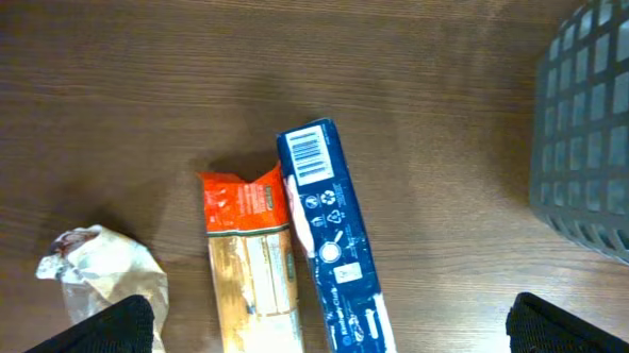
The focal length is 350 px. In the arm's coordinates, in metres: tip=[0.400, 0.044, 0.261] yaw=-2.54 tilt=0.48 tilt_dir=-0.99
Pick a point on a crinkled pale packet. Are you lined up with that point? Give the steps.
Crinkled pale packet: pixel (104, 269)
Going straight down, the gripper lands at: (337, 237)
Offset right in the picture ≈ -0.220 m
Offset up in the picture ≈ -0.037 m
Picture right, in the arm's axes = (cos(yaw), sin(yaw)) = (cos(-2.54), sin(-2.54)) = (-0.824, -0.566)
Picture up, in the arm's axes = (-sin(yaw), cos(yaw)) = (0.566, -0.824)
Move = offset right × picture right + offset up × picture up = -0.220 × (-0.824, -0.566) + (-0.037) × (0.566, -0.824) = (0.160, 0.155) m
Target = tip + move = (0.400, 0.044) + (0.160, 0.155) = (0.560, 0.199) m
Length of the move = √(0.160² + 0.155²) = 0.223 m
Lined up (within 0.02 m)? 0.223 ≥ 0.02, so no
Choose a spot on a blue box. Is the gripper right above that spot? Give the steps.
Blue box: pixel (323, 200)
Going straight down, the gripper lands at: (337, 237)
Offset right in the picture ≈ -0.013 m
Offset up in the picture ≈ 0.031 m
Picture right, in the arm's axes = (cos(yaw), sin(yaw)) = (cos(-2.54), sin(-2.54)) = (-0.824, -0.566)
Picture up, in the arm's axes = (-sin(yaw), cos(yaw)) = (0.566, -0.824)
Move = offset right × picture right + offset up × picture up = -0.013 × (-0.824, -0.566) + 0.031 × (0.566, -0.824) = (0.028, -0.018) m
Target = tip + move = (0.400, 0.044) + (0.028, -0.018) = (0.428, 0.026) m
Length of the move = √(0.028² + (-0.018)²) = 0.033 m
Lined up (within 0.02 m)? 0.033 ≥ 0.02, so no
